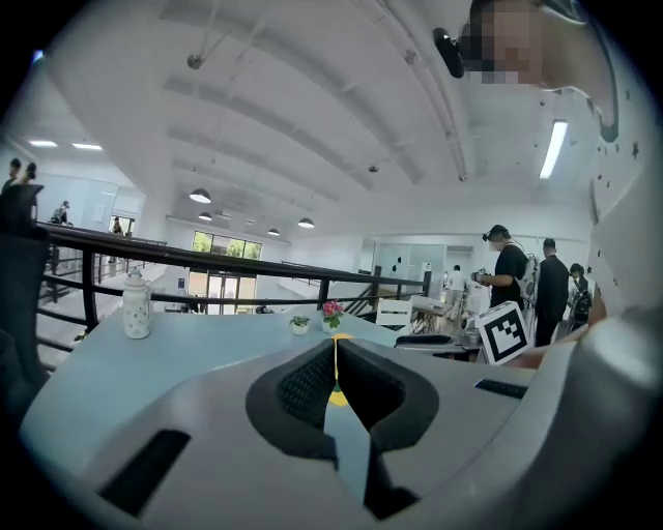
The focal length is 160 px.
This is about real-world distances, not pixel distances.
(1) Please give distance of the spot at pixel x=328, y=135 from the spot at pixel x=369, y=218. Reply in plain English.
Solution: Looks like 2.74 meters.
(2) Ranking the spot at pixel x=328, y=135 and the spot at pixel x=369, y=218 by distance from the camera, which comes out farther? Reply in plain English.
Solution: The spot at pixel x=369, y=218 is more distant.
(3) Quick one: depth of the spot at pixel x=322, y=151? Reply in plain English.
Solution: The spot at pixel x=322, y=151 sits about 3.23 meters away.
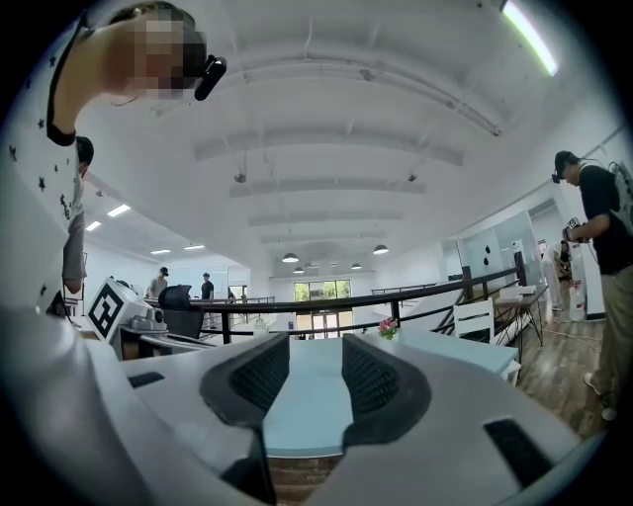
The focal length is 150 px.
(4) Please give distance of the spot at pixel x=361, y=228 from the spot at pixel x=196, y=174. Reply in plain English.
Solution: Looks like 5.53 meters.
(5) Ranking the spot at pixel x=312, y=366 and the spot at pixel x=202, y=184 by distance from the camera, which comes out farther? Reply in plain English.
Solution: The spot at pixel x=202, y=184 is more distant.
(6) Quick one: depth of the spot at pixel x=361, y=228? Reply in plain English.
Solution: The spot at pixel x=361, y=228 sits about 5.82 meters away.
